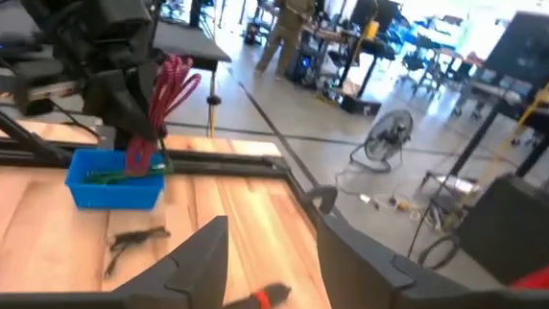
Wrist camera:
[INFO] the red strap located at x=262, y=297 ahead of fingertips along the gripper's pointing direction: 25.0 cm.
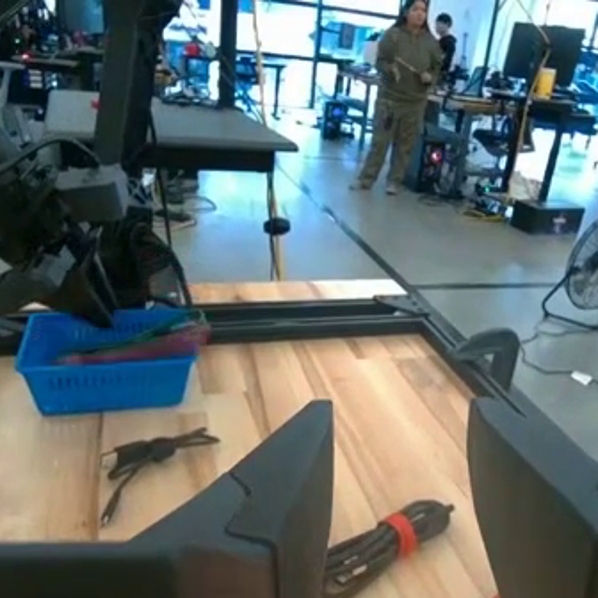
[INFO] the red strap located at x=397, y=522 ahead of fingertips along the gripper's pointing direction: 25.2 cm.
